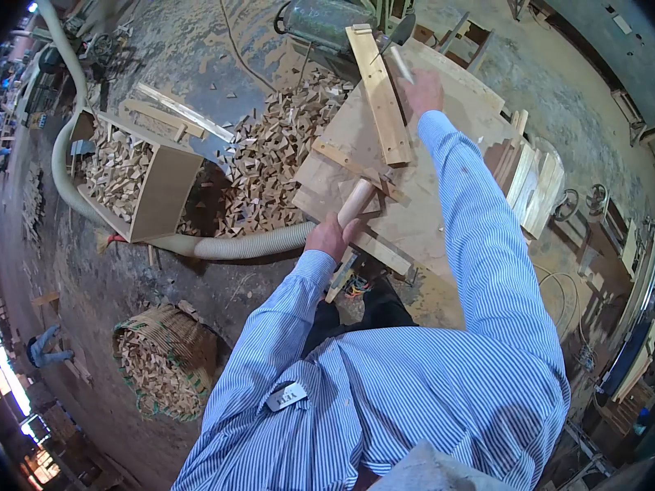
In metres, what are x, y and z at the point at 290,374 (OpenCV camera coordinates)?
(-0.057, 0.194, 0.342)

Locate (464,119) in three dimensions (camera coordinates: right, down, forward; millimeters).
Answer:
(356, -331, 529)

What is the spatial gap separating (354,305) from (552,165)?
4.133 ft

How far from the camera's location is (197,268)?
153.2 cm

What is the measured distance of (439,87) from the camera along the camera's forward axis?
0.423 meters

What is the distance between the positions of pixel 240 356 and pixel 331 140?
496 mm

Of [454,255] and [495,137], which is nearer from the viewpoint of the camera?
[454,255]

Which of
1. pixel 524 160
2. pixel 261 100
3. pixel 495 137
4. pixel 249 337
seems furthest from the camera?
pixel 261 100

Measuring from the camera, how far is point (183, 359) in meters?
1.093

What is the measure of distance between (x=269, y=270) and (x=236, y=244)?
0.278 m

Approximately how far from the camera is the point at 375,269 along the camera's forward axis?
85.7 centimetres

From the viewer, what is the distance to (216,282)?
154.1 cm

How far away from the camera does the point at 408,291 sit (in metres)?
1.417

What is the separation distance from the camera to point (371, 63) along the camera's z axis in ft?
1.682

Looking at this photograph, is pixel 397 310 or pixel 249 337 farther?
pixel 397 310

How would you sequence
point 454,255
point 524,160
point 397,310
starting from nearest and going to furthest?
1. point 454,255
2. point 524,160
3. point 397,310

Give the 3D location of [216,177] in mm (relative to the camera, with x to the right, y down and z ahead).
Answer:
(-712, -431, 1463)

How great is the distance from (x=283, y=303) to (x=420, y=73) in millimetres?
561

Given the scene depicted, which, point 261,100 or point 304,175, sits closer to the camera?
point 304,175

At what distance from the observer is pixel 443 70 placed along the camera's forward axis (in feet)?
1.727

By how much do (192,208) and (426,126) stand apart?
1588mm

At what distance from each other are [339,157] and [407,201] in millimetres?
187

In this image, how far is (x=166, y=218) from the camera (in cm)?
122.0
